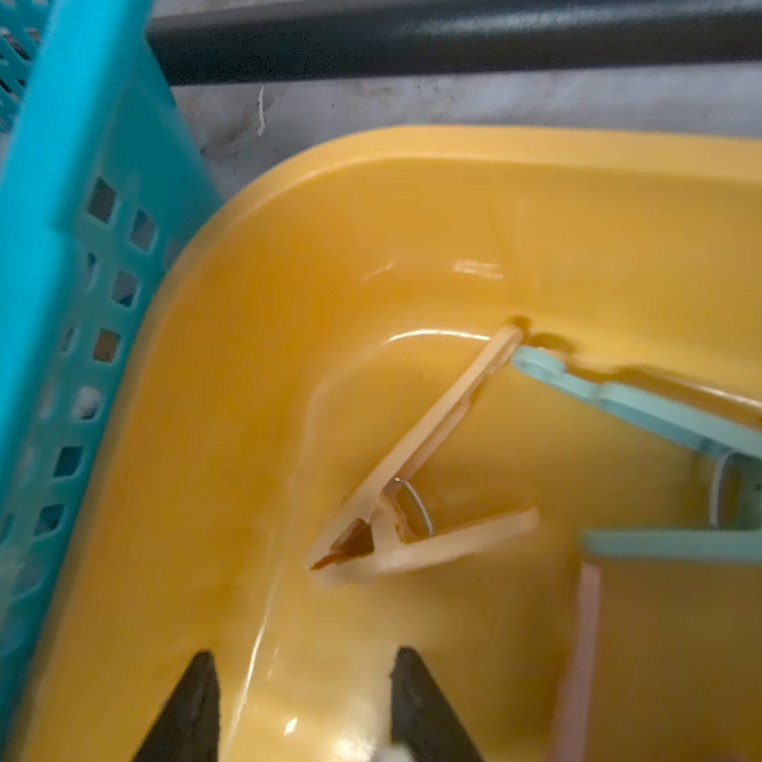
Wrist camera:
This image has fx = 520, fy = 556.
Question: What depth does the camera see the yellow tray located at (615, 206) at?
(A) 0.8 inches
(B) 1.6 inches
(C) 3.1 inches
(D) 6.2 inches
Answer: (C) 3.1 inches

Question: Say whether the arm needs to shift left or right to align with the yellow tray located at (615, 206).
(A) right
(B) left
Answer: (A) right

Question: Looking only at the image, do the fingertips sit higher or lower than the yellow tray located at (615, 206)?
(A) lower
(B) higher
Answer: (A) lower

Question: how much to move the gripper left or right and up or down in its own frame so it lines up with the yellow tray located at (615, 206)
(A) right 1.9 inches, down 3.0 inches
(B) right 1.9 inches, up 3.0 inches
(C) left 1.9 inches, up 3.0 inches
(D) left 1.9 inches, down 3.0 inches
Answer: (B) right 1.9 inches, up 3.0 inches

